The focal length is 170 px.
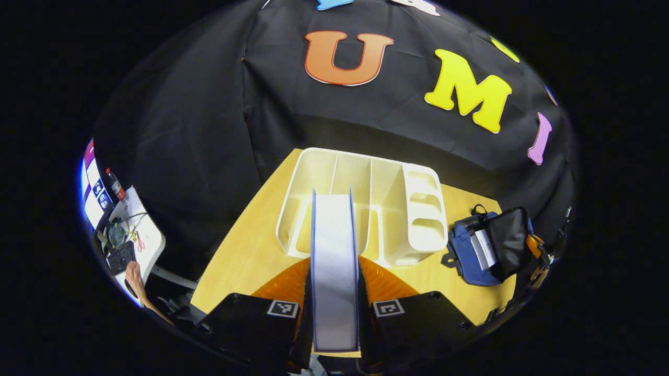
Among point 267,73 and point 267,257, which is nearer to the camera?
point 267,257

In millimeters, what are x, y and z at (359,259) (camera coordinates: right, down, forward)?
(22, 68, 130)

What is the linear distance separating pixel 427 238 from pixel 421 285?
7.05 inches

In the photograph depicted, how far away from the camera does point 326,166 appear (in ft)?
1.375

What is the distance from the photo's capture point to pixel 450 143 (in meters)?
0.494

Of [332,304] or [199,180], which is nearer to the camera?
[332,304]

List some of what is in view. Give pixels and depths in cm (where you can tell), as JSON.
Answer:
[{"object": "wooden table", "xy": [240, 256], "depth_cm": 33.3}, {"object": "small white desk", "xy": [143, 245]}, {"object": "blue-covered book", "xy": [334, 235], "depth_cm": 13.0}, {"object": "blue schoolbag", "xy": [462, 253], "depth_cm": 35.8}, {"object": "cream bookshelf", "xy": [402, 219], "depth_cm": 33.3}]

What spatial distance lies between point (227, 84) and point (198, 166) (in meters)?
0.436

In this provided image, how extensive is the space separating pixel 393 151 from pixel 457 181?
35.3 centimetres

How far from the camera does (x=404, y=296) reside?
0.071 m

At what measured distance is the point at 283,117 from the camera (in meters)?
0.622

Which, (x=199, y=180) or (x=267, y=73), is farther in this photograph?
(x=199, y=180)

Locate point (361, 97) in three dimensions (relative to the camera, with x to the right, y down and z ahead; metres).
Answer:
(0.099, -0.372, 0.495)

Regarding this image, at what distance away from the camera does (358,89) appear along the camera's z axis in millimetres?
472

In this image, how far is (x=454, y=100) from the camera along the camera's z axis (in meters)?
0.378

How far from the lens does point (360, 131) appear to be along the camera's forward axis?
0.589 meters

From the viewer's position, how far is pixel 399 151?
1.992 ft

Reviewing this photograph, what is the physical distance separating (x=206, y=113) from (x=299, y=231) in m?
0.642
